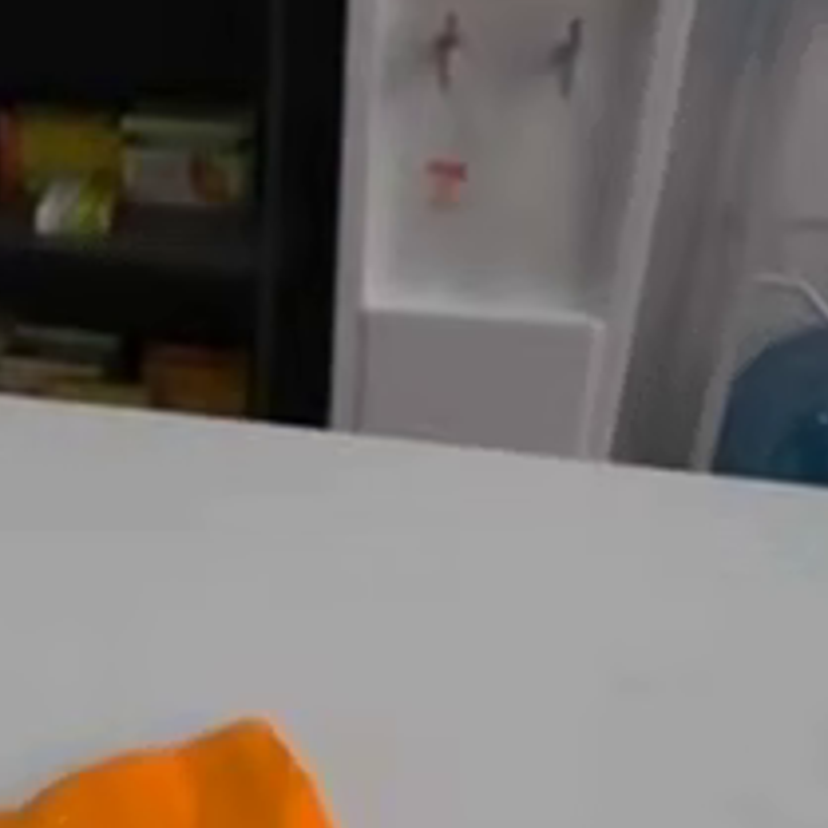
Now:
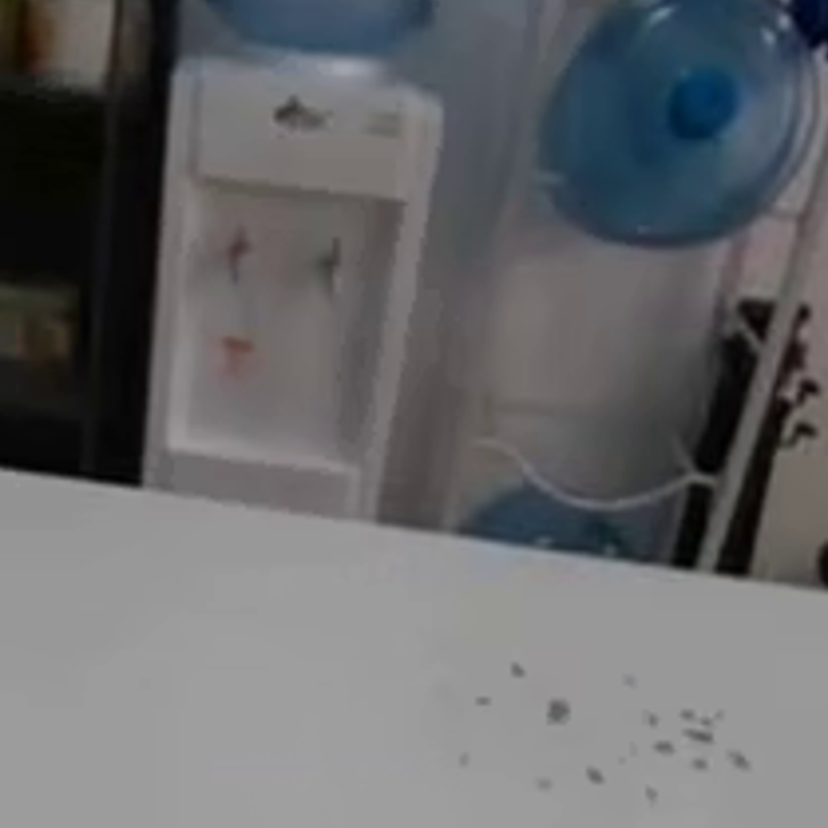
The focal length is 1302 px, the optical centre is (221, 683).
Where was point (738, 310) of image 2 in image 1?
out of view
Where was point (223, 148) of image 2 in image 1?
out of view
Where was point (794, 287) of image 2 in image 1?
out of view
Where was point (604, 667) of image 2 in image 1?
out of view
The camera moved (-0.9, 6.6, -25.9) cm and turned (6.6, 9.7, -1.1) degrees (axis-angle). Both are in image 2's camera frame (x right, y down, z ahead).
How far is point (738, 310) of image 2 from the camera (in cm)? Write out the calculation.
In image 1: out of view, so can't triangulate
Estimated depth ≈ 172.6 cm
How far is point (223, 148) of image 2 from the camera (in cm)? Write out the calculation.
In image 1: out of view, so can't triangulate
Estimated depth ≈ 141.5 cm
